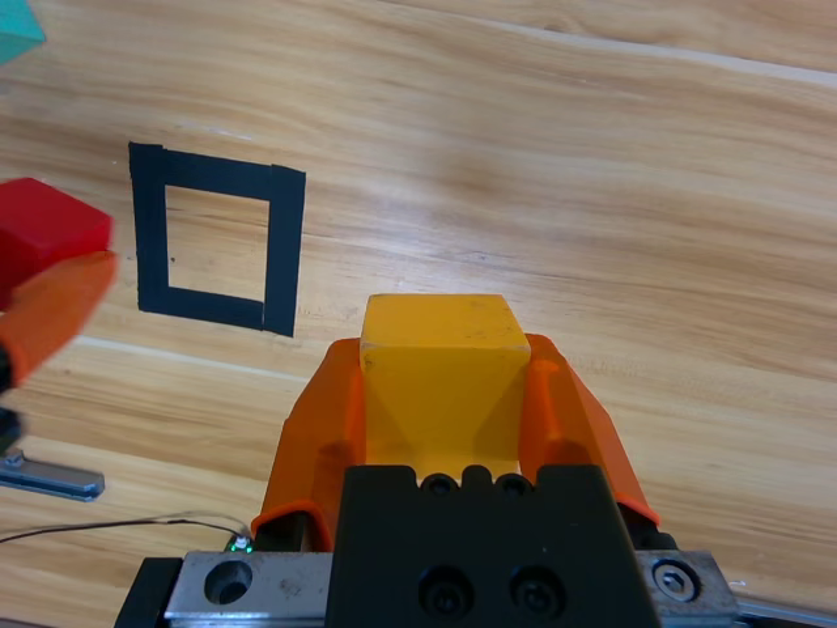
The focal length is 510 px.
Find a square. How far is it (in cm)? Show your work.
Location: (219, 238)
Edges: (135, 225), (300, 253)
Apparent size = sqrt((300 - 135)**2 + (253 - 225)**2) = 167 px
True size ~ 10.2 cm
Depth = focal length * true size / apparent size = 510 * 10.2 / 167 = 31.1 cm
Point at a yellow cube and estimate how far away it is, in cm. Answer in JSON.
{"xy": [445, 380], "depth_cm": 12.7}
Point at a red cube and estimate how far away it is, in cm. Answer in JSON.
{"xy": [46, 226], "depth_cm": 19.5}
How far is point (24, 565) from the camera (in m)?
0.43
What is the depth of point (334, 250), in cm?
30.0
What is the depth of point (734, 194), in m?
0.27
